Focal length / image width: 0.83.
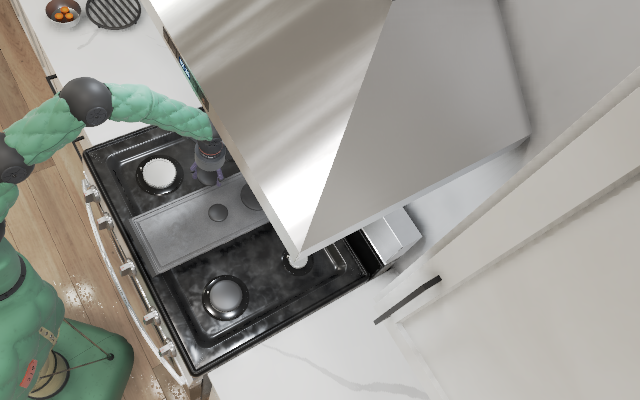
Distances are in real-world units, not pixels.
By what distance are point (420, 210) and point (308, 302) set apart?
1.406 feet

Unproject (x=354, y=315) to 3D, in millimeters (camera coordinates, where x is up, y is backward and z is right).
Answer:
(-339, -1578, 101)

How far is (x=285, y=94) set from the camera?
2.761 feet

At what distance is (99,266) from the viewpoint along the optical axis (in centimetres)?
238.2

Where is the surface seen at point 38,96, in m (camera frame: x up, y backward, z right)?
(0.514, -2.666, -1.398)

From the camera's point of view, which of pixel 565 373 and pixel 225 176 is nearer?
pixel 565 373

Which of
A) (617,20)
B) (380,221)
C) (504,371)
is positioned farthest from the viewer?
(380,221)

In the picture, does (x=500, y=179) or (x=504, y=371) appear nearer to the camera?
(x=504, y=371)

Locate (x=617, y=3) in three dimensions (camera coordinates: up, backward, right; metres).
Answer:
(0.275, -0.752, 0.417)

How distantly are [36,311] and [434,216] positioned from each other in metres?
0.988

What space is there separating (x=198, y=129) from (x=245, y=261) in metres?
0.476

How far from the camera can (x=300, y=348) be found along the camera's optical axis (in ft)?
4.941

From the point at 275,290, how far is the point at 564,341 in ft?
3.292

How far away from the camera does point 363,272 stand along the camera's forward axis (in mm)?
1632

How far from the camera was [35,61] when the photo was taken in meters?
2.743

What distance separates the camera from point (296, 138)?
82.4 cm

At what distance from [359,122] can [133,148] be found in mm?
1048

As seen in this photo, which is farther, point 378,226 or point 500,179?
point 378,226

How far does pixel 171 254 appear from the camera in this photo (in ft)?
4.941

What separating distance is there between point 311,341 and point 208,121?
2.217ft

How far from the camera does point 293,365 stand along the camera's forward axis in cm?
148.3

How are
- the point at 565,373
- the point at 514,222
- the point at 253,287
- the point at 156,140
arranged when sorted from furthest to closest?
1. the point at 156,140
2. the point at 253,287
3. the point at 565,373
4. the point at 514,222

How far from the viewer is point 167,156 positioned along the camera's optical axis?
1.690 m
